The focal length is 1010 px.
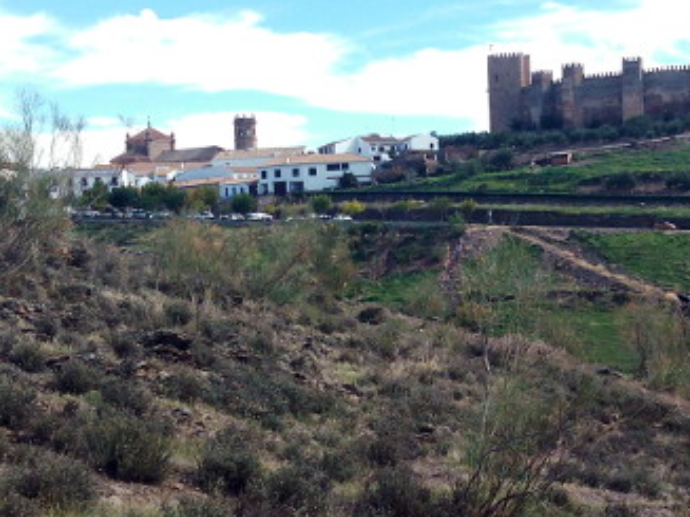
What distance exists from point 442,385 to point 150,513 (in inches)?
526

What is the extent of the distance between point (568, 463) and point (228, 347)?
7.46 meters

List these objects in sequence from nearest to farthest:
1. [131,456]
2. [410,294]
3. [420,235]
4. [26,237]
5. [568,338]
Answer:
[131,456], [568,338], [26,237], [410,294], [420,235]

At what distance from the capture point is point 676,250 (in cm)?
5425

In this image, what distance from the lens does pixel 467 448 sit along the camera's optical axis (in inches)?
498

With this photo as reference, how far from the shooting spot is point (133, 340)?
18664mm

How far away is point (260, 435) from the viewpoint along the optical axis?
14.5 metres

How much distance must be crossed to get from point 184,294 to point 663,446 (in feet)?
40.0

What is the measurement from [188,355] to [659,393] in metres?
15.7

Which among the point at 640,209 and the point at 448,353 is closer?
the point at 448,353

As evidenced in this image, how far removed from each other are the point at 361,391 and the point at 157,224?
25027mm

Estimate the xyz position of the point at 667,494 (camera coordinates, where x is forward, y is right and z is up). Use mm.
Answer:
(16267, 5366, -3934)

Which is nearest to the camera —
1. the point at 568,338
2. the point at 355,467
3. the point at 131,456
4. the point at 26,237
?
the point at 131,456

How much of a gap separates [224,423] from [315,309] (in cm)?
1455

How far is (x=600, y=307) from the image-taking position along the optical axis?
44.4 m

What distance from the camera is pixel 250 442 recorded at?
13.6 meters

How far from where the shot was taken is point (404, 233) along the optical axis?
58.4 m

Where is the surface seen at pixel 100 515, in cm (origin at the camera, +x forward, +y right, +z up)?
(875, -205, -219)

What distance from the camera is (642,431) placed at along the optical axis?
23.0 metres

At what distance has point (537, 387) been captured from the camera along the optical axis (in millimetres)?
13941

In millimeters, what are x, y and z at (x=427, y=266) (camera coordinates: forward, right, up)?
(52864, 4361, -478)

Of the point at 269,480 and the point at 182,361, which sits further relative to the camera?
the point at 182,361
